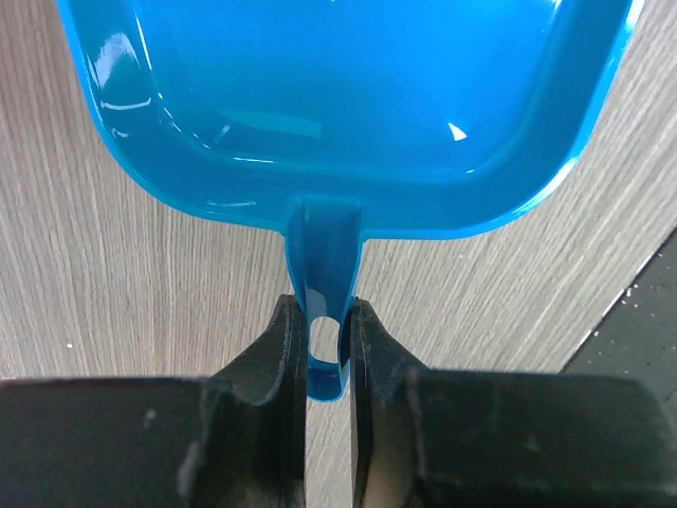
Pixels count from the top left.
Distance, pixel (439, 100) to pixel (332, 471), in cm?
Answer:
About 28.3 cm apart.
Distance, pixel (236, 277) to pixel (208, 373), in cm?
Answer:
About 8.0 cm apart.
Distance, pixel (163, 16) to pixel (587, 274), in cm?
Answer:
About 20.3 cm apart.
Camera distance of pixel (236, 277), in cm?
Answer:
I'd say 21.8 cm.
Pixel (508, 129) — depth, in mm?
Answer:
Roughly 110 mm from the viewpoint.
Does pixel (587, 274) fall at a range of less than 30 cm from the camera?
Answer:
Yes.
